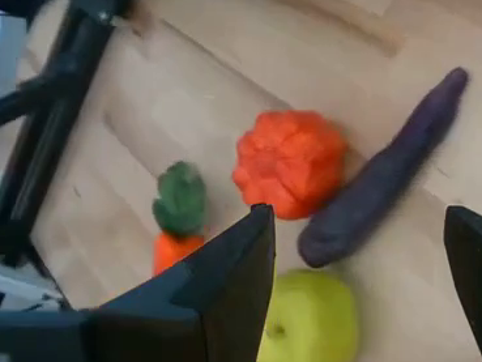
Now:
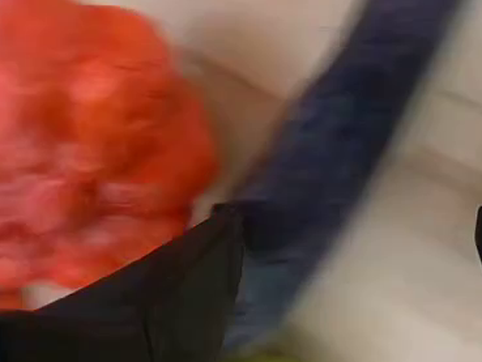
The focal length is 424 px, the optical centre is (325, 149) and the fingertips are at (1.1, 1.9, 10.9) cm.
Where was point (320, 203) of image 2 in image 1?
[376, 201]
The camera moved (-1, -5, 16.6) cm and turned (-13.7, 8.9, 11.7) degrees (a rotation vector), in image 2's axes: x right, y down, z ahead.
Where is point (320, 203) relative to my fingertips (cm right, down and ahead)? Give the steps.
Same point in image 1: (376, 201)
Lens distortion: small
Without the rotation = (376, 201) rotated by (13.7, -8.9, -11.7) degrees = (309, 95)
Parallax in y = 95 - 203 = -108 px
Pixels from centre = 95 - 149 = -54 px
Depth = (focal length · move down - pixels from centre · move ahead) / parallax = (424 · (-5) - (-54) · 16.6) / (-108) = (-2120 - (-896.4)) / (-108) = -1223.6 / (-108) = 11.3 cm
Right of the camera = (x - centre x) · depth / focal length = (320 - 325) · 11.3 / 424 = -0.1 cm
Down from the camera = (y - centre y) · depth / focal length = (203 - 149) · 11.3 / 424 = 1.4 cm
Offset = (right, down, depth) - fingertips = (-0.1, 1.4, 11.3) - (1.1, 1.9, 10.9) = (-1.2, -0.5, 0.4) cm
Is that point where the fingertips would close? maybe
